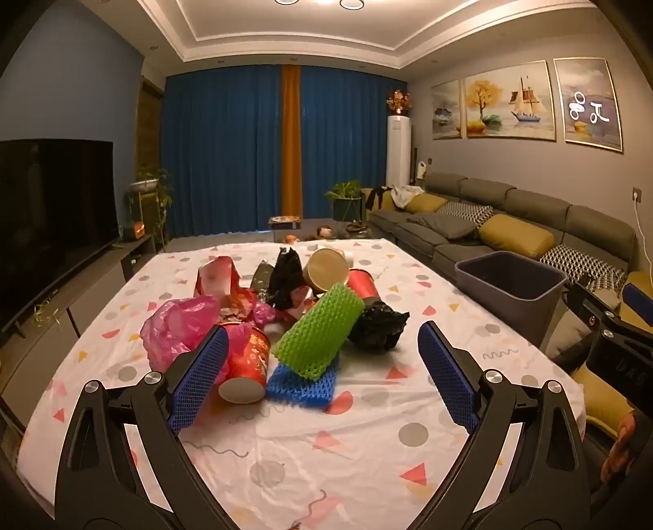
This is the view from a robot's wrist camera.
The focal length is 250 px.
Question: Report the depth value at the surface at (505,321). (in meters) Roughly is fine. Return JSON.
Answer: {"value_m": 0.4}

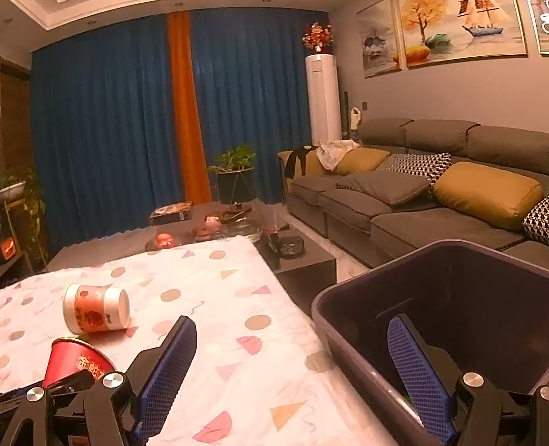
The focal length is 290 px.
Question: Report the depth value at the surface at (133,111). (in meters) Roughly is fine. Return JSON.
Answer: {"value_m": 2.7}

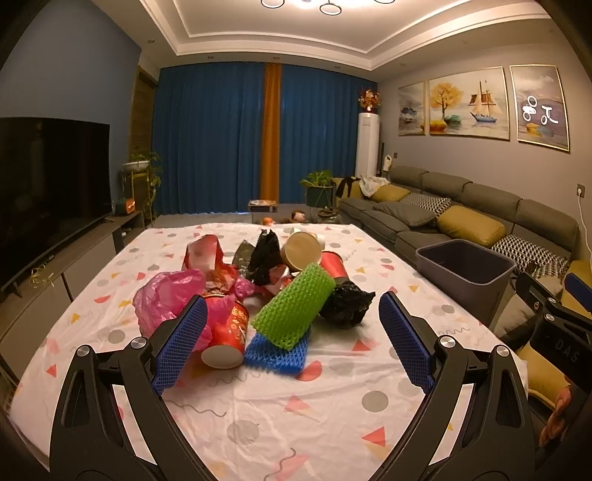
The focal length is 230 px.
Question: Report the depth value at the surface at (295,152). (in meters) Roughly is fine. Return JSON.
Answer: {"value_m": 3.2}

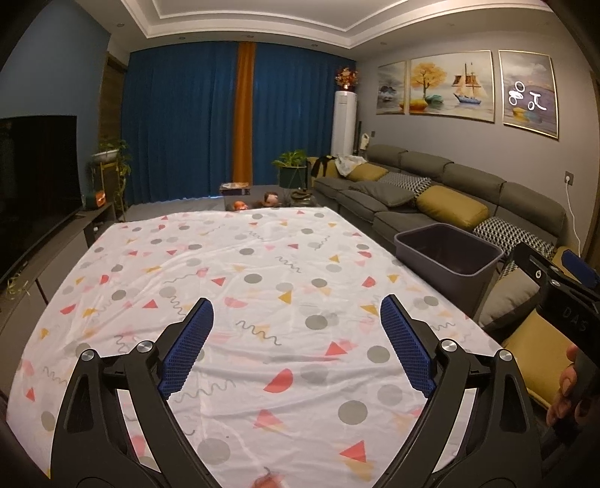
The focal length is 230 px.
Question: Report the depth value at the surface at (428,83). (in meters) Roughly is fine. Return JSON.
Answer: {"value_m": 1.8}

